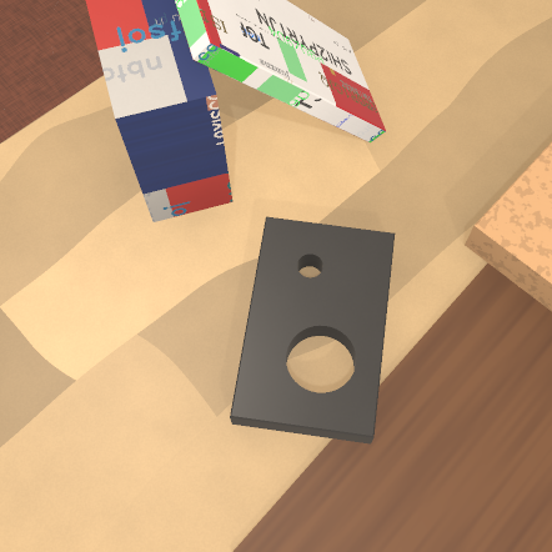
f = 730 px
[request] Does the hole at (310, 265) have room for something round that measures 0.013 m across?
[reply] no
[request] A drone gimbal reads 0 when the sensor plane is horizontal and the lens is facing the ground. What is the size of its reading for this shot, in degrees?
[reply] 24
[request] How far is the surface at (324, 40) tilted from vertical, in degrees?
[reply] 42
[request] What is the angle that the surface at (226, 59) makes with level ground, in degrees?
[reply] 89
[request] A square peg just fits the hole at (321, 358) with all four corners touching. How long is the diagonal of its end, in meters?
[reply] 0.024
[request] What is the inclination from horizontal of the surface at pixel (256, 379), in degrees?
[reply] 0
